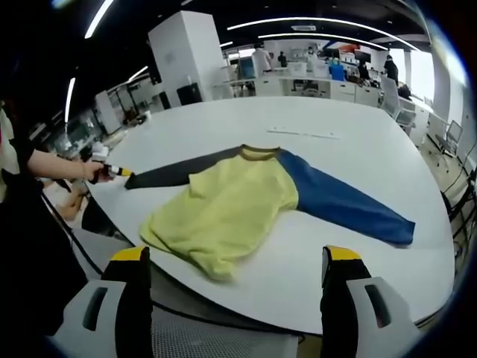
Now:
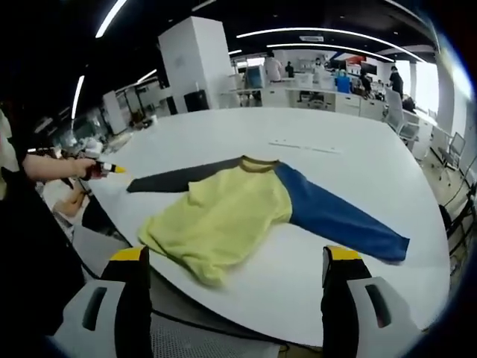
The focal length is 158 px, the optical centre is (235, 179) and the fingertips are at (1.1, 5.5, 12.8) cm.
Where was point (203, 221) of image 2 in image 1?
[206, 213]
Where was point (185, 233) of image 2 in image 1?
[188, 227]
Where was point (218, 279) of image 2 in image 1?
[228, 273]
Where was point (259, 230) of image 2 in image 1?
[267, 219]
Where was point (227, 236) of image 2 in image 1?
[233, 226]
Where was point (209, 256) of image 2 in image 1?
[216, 249]
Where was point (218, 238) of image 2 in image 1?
[224, 229]
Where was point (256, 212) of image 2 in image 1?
[260, 201]
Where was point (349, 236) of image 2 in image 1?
[356, 220]
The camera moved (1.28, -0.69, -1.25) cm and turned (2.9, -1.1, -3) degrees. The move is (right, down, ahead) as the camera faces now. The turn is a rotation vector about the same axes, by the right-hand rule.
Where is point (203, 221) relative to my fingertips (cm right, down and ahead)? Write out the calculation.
Same point in image 1: (206, 213)
Lens distortion: small
Without the rotation = (206, 213) rotated by (-2.9, 1.1, 3) degrees = (207, 220)
Parallax in x = 207 - 203 = 4 px, too small to triangulate
Estimated depth ~ 33.5 cm
Right of the camera ~ -7.0 cm
Down from the camera ~ 9.2 cm
From the fingertips = (right, down, depth) - fingertips = (-7.0, 9.2, 33.5) - (1.1, 5.5, 12.8) = (-8.1, 3.7, 20.7) cm
Would closing now pinch that exact spot? no
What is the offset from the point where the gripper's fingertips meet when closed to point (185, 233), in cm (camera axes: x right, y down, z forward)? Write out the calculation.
Same point in image 1: (188, 227)
Lens distortion: small
Without the rotation = (188, 227) rotated by (-2.9, 1.1, 3) degrees = (188, 233)
Parallax in x = 188 - 185 = 3 px, too small to triangulate
Estimated depth ~ 30.9 cm
Right of the camera ~ -10.6 cm
Down from the camera ~ 11.5 cm
From the fingertips = (right, down, depth) - fingertips = (-10.6, 11.5, 30.9) - (1.1, 5.5, 12.8) = (-11.7, 6.0, 18.1) cm
Would closing now pinch that exact spot? no
